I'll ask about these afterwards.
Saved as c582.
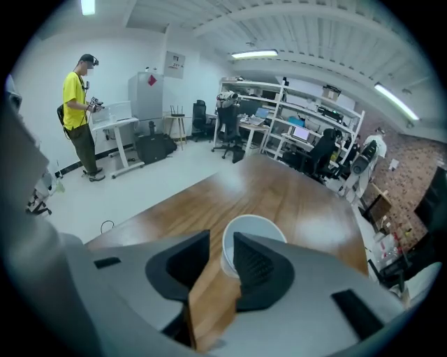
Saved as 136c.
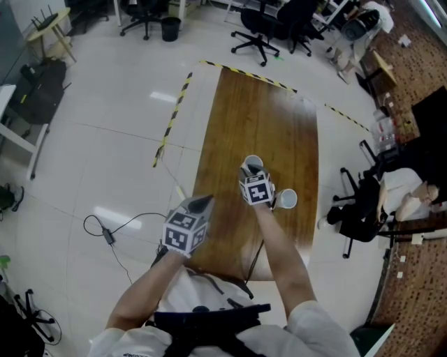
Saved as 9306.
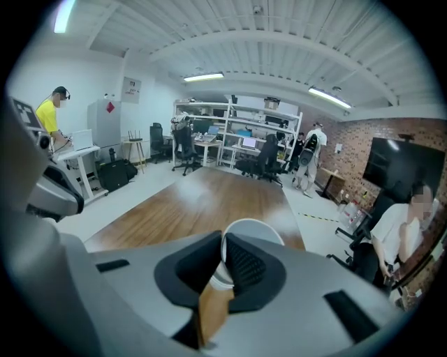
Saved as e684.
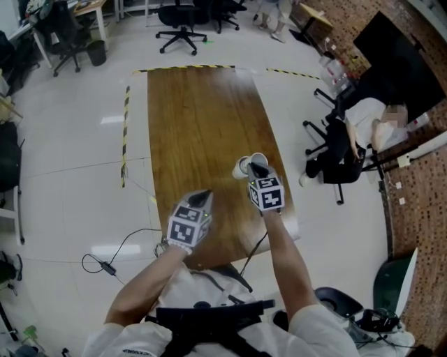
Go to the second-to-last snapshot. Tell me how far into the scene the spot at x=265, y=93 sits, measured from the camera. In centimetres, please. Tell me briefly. 256.9 centimeters or so.
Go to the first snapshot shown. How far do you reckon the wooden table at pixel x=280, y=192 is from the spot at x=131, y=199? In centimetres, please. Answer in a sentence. It comes to 146.1 centimeters.
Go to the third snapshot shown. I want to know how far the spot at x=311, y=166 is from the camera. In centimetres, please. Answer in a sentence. Its depth is about 216.3 centimeters.
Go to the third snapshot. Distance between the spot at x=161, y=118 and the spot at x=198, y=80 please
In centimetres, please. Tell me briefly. roughly 189.8 centimeters
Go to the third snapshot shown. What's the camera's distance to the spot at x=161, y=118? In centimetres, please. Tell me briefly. Maybe 268.7 centimeters.
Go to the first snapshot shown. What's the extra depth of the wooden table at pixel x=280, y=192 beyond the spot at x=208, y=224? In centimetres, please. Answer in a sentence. Depth difference is 11.9 centimeters.
